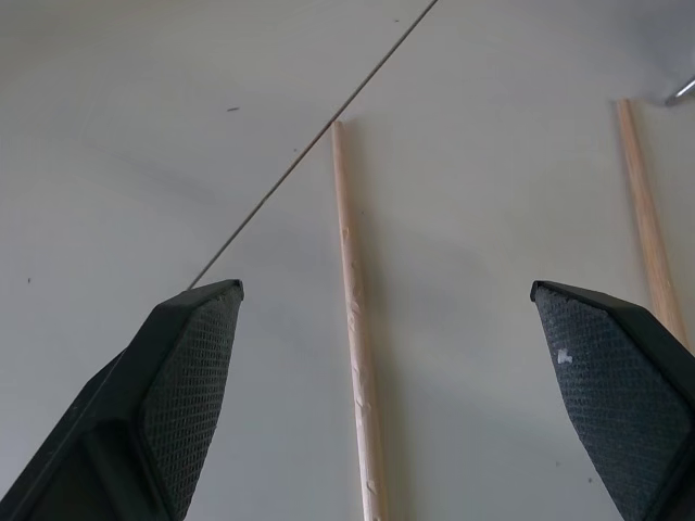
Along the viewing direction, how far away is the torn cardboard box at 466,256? Not found.
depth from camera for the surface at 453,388 ~0.132 m.
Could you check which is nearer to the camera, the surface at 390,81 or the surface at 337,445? The surface at 337,445.
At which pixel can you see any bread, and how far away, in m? Bread not visible.
